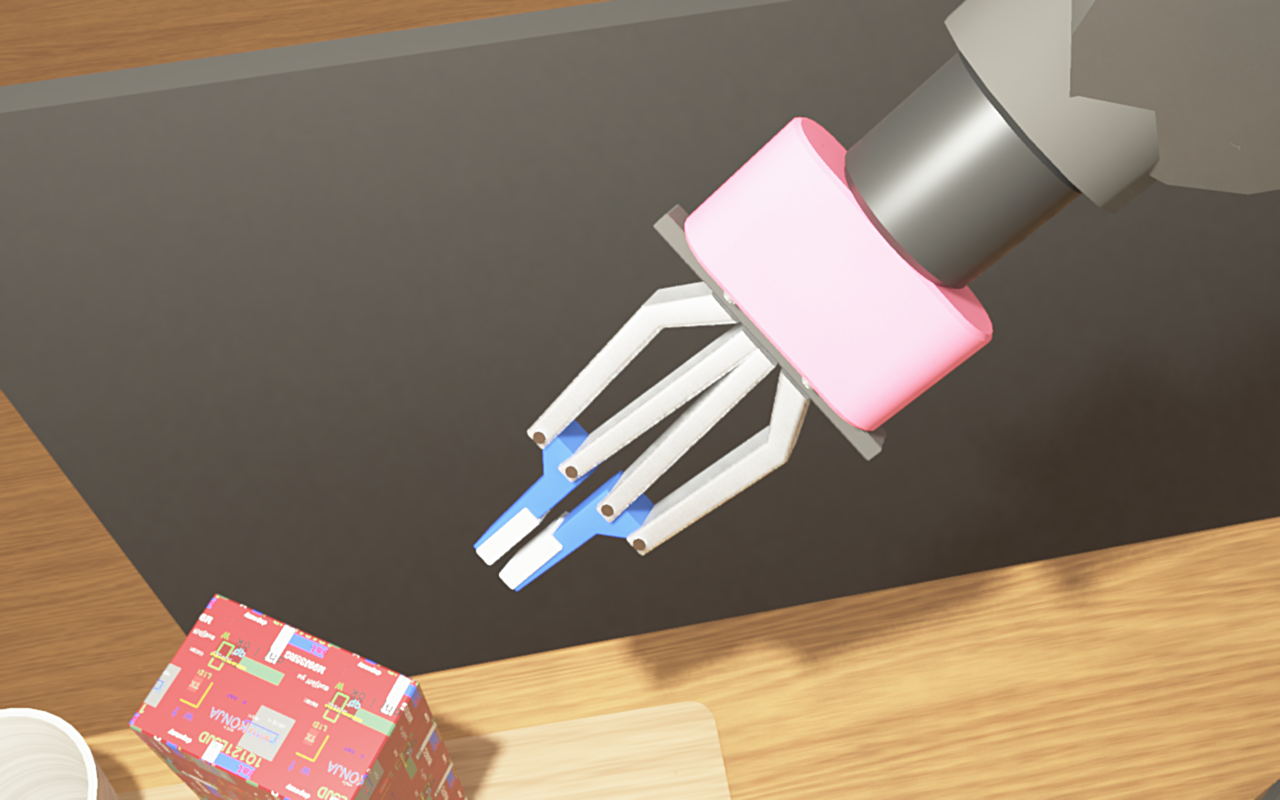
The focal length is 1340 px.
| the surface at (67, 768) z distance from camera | 604 millimetres |
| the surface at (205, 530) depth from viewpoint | 1077 millimetres |
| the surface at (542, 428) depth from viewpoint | 426 millimetres |
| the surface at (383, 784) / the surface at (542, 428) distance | 176 millimetres |
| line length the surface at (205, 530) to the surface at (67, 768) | 486 millimetres |
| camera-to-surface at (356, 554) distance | 1157 millimetres |
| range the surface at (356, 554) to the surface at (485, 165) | 479 millimetres |
